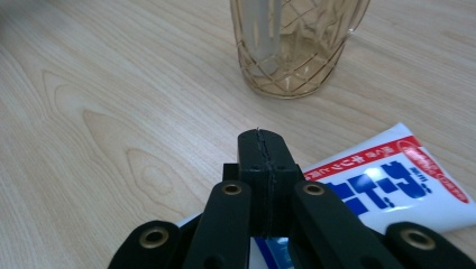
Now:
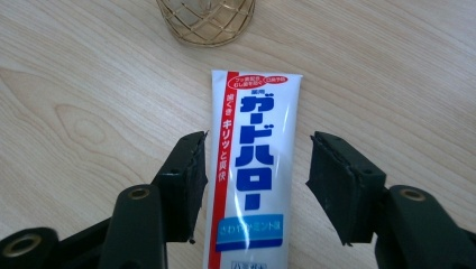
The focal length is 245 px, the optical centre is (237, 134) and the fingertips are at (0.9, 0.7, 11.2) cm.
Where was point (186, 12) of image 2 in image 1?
[272, 63]
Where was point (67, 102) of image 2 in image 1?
[139, 147]
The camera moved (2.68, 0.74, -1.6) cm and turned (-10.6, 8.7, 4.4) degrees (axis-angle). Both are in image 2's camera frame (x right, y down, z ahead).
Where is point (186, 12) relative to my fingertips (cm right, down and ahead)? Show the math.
Match in image 1: (272, 63)
Lens distortion: small
Corrected for the turn = (272, 63) rotated by (10.6, -8.7, -4.4) degrees = (228, 10)
Parallax in x = 228 − 186 = 42 px
Pixels from centre = 228 − 237 = -9 px
Depth = (focal length × move right − pixels from centre × move ahead) / parallax = (245 × 2.68 − (-9) × (-1.6)) / 42 = (656.6 − 14.4) / 42 = 642.2 / 42 = 15.3 cm
Right of the camera = (x − centre x) × depth / focal length = (186 − 237) × 15.3 / 245 = -3.2 cm
Down from the camera = (y − centre y) × depth / focal length = (12 − 134) × 15.3 / 245 = -7.6 cm
From the fingertips = (right, down, depth) − fingertips = (-3.2, -7.6, 15.3) − (0.9, 0.7, 11.2) = (-4.1, -8.3, 4.1) cm
Between the fingers? no
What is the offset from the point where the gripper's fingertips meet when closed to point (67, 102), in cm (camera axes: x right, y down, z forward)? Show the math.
Match in image 1: (139, 147)
Lens distortion: small
Corrected for the turn = (139, 147) rotated by (10.6, -8.7, -4.4) degrees = (92, 110)
Parallax in x = 92 − 67 = 25 px
Pixels from centre = 92 − 237 = -145 px
Depth = (focal length × move right − pixels from centre × move ahead) / parallax = (245 × 2.68 − (-145) × (-1.6)) / 25 = (656.6 − 232) / 25 = 424.6 / 25 = 17.0 cm
Right of the camera = (x − centre x) × depth / focal length = (67 − 237) × 17.0 / 245 = -11.8 cm
Down from the camera = (y − centre y) × depth / focal length = (102 − 134) × 17.0 / 245 = -2.2 cm
From the fingertips = (right, down, depth) − fingertips = (-11.8, -2.2, 17.0) − (0.9, 0.7, 11.2) = (-12.7, -2.9, 5.8) cm
Between the fingers? no
